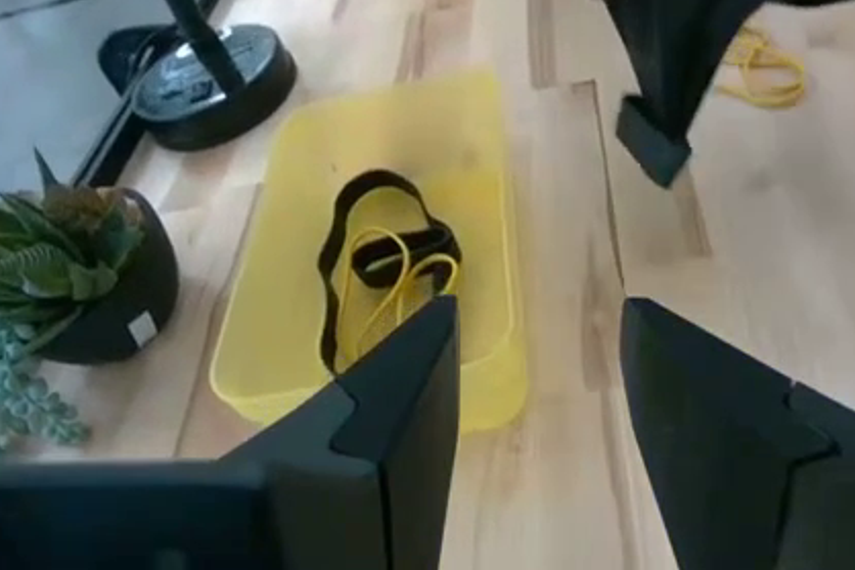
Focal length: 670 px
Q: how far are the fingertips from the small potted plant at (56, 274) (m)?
0.281 m.

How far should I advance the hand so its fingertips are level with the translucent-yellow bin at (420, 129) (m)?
0.287 m.

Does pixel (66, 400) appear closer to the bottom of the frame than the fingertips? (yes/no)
Yes.

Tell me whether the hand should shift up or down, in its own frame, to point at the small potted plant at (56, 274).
Down.

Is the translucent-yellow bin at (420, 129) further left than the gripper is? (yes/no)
Yes.

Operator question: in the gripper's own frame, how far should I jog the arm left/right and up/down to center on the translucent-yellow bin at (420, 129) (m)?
Left 0.048 m, down 0.033 m.

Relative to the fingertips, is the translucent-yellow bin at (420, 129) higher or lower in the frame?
Higher.

